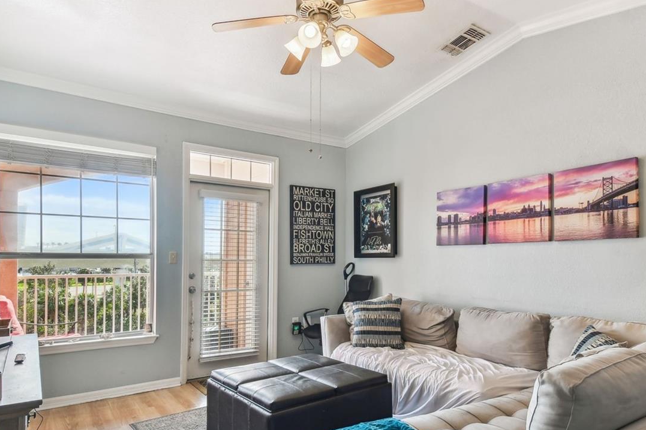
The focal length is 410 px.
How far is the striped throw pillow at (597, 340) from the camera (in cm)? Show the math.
Endpoints: (571, 357), (624, 343)
Real span ≈ 32.3 cm
Span in the image = √((624 - 571)² + (357 - 343)²) = 55 px
Distance from the camera = focal length · real span / span in the image = 410 · 32.3 / 55 = 240.8 cm
